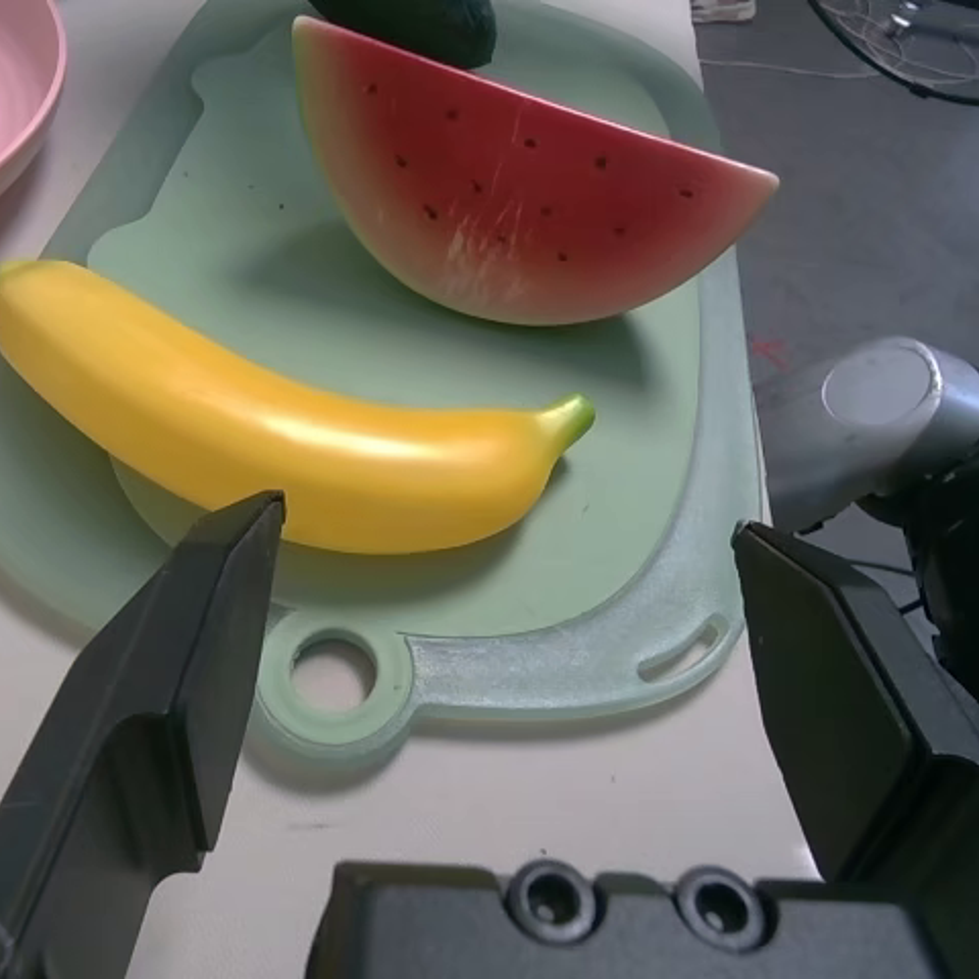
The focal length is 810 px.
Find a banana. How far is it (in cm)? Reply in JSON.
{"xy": [278, 439], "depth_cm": 17.4}
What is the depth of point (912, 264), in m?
1.48
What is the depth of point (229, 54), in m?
0.30
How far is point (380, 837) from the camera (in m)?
0.17
